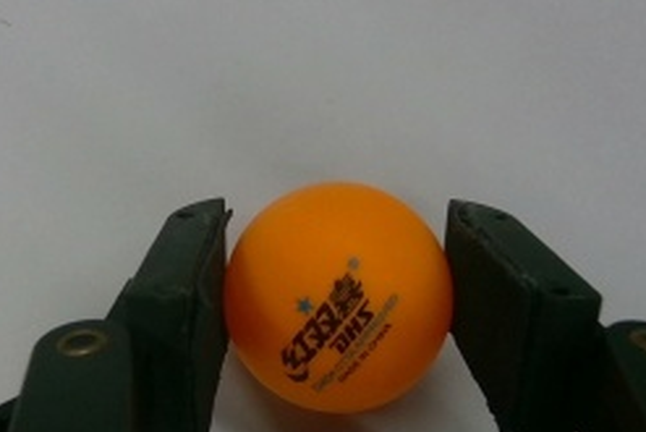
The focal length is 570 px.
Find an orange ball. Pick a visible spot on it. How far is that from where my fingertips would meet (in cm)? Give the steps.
Where the fingertips would meet: at (333, 254), depth ≈ 11.2 cm
Orange ball: at (338, 278), depth ≈ 7.0 cm
Ahead = object depth - fingertip depth = 7.0 - 11.2 = -4.2 cm
Right of the fingertips ≈ -0.3 cm
Down from the fingertips ≈ 0.0 cm
Distance = sqrt(ahead^2 + right^2 + down^2) = sqrt((-4.2)^2 + (-0.3)^2 + 0.0^2) = 4.2 cm
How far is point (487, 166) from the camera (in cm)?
14.1
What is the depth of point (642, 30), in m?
0.17
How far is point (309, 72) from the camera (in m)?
0.15
